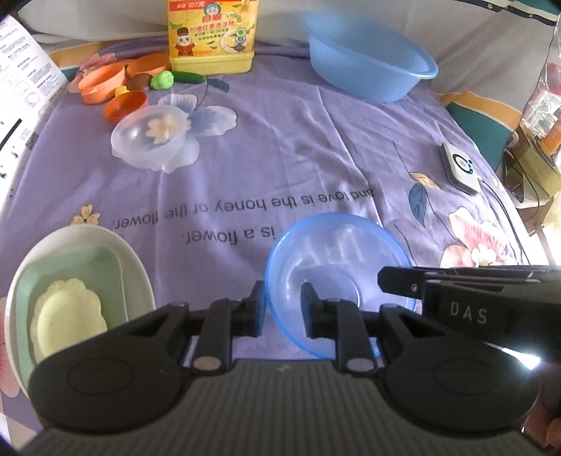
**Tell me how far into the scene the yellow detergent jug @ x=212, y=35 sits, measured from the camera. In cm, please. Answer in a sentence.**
The depth of the yellow detergent jug @ x=212, y=35 is 32.5 cm.

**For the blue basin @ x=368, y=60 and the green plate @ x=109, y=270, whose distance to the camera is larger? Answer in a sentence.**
Comparing the green plate @ x=109, y=270 and the blue basin @ x=368, y=60, the more distant object is the blue basin.

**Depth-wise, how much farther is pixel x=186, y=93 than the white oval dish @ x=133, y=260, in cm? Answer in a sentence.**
Pixel x=186, y=93 sits deeper in the scene than the white oval dish @ x=133, y=260, by 16.6 cm.

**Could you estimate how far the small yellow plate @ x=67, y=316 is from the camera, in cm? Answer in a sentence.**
The small yellow plate @ x=67, y=316 appears at a camera distance of 16.0 cm.

